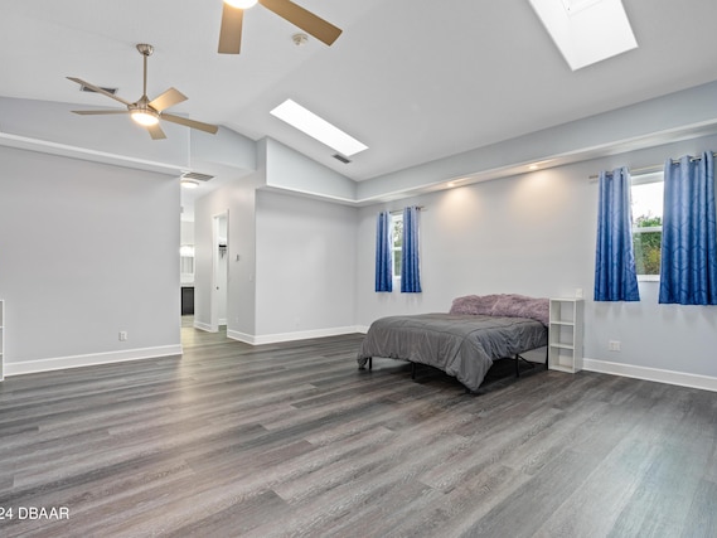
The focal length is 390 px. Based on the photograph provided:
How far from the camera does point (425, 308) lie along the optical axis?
6721 mm

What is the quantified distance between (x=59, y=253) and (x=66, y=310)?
0.70 meters

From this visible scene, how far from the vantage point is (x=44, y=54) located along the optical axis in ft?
12.2

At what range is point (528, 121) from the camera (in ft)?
15.5

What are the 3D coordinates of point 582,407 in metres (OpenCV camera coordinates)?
(1.97, 1.21, 3.37)

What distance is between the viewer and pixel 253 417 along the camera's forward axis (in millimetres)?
3169

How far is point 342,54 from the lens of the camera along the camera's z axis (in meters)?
4.20

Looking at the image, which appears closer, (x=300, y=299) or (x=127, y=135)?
(x=127, y=135)

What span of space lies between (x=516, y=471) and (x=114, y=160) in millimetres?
5595

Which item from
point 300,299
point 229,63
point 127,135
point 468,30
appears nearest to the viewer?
point 468,30

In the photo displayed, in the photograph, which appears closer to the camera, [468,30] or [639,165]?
[468,30]

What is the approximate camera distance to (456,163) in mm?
5831

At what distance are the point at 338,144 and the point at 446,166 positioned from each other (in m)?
1.79

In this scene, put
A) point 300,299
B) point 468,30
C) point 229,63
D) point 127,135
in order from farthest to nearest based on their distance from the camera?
point 300,299, point 127,135, point 229,63, point 468,30

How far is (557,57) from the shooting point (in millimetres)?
3700

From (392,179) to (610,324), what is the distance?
157 inches

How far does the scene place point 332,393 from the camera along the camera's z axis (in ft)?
12.4

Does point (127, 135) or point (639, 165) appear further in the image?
point (127, 135)

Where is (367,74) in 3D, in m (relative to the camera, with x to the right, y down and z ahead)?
(0.11, -2.21, 4.47)

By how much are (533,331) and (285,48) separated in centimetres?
416

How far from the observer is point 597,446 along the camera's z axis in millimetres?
2599

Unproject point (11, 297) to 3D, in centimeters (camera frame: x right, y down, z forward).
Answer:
(-397, 33, 463)

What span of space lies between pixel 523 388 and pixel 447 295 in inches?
100.0
